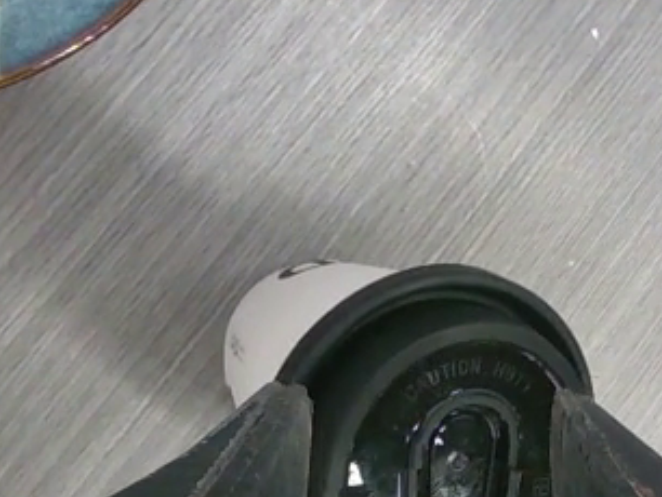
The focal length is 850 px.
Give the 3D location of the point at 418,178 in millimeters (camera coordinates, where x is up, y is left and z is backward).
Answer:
(26, -33, -311)

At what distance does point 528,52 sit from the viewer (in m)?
0.319

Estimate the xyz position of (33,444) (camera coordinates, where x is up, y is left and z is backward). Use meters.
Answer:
(-0.062, 0.093, -0.280)

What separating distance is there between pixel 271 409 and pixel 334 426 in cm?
5.6

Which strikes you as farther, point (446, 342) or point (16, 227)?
point (16, 227)

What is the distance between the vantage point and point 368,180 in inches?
12.02

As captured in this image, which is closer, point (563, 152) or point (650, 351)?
point (563, 152)

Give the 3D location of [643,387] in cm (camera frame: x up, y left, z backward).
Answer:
(-6.2, -13.8, -35.9)

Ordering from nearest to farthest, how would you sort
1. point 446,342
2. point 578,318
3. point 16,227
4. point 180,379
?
point 446,342, point 16,227, point 180,379, point 578,318

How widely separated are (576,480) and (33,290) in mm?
205

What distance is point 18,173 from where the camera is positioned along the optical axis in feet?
0.883

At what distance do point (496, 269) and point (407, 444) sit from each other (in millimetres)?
152

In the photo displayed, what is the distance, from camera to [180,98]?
282 mm

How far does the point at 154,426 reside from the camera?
29.2 cm

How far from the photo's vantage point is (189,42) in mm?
280

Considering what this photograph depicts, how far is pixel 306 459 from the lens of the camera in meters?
0.144

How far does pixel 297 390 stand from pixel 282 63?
172 mm

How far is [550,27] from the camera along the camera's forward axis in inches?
12.63

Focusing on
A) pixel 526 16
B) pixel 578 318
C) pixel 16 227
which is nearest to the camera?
pixel 16 227

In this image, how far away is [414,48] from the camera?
30.5 centimetres

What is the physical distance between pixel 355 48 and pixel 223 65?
46 millimetres

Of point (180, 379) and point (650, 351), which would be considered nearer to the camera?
point (180, 379)

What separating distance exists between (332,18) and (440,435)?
16.1cm
